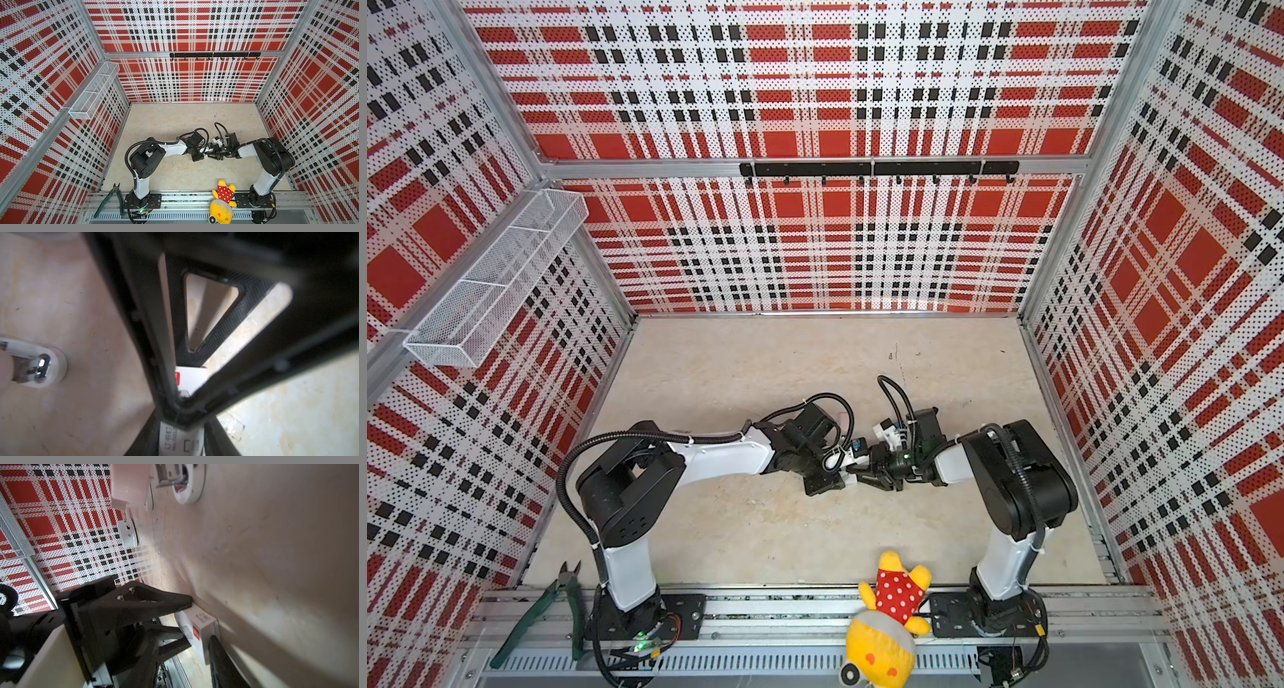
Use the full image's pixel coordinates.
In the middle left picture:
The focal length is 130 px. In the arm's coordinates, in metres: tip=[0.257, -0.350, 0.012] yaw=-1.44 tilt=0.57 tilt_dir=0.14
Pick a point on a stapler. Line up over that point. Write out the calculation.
Stapler: pixel (56, 366)
Where the gripper would land: (181, 412)
Error right in the picture ≈ -0.091 m
Error up in the picture ≈ 0.035 m
Picture right, in the arm's axes = (cos(yaw), sin(yaw)) = (cos(-1.44), sin(-1.44)) = (0.130, -0.991)
Picture up, in the arm's axes = (-sin(yaw), cos(yaw)) = (0.991, 0.130)
Move = error right * picture right + error up * picture up = -0.091 * (0.130, -0.991) + 0.035 * (0.991, 0.130) = (0.023, 0.095) m
Target = tip + move = (0.257, -0.350) + (0.023, 0.095) = (0.280, -0.255) m
Distance to move = sqrt(0.023^2 + 0.095^2) = 0.098 m
Lined up before the move (within 0.02 m)? 0.098 >= 0.02, so no
